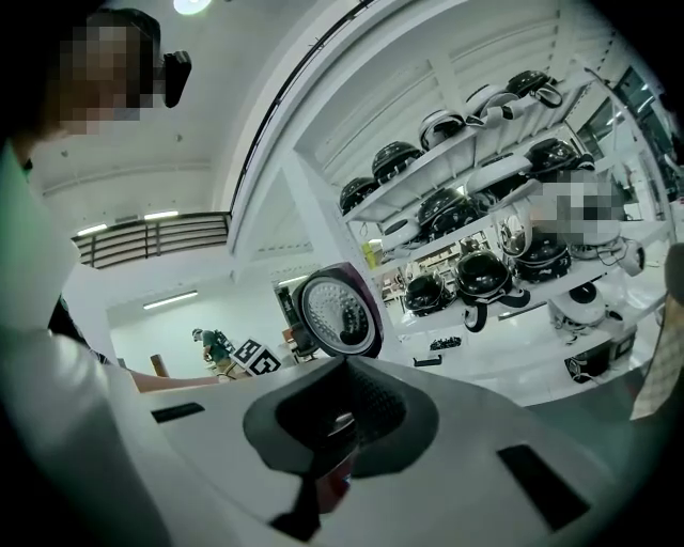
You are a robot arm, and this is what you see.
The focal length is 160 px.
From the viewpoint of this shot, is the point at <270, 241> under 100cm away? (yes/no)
No

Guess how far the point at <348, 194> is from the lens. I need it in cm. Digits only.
98

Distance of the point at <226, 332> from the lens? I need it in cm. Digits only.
332

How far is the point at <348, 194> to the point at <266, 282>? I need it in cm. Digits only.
430

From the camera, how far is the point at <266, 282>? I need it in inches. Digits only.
178

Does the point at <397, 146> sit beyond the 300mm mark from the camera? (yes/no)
Yes

